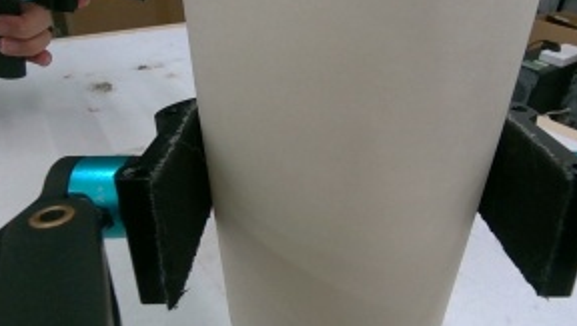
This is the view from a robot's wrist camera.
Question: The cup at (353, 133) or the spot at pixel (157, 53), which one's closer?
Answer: cup at (353, 133)

